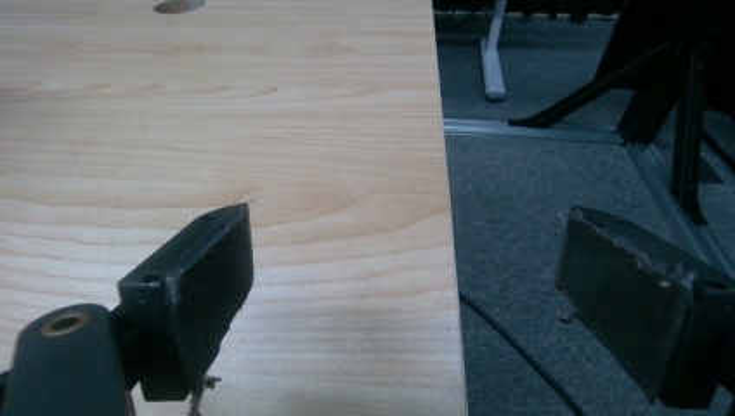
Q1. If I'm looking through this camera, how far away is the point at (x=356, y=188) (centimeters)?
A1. 18.3 cm

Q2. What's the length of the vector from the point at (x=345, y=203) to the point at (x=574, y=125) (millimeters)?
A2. 1302 mm

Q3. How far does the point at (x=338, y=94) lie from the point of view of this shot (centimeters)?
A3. 24.6 cm

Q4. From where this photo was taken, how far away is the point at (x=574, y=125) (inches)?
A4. 48.8 in

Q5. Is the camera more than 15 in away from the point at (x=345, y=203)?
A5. No

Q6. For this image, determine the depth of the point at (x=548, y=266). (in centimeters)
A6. 87.8 cm

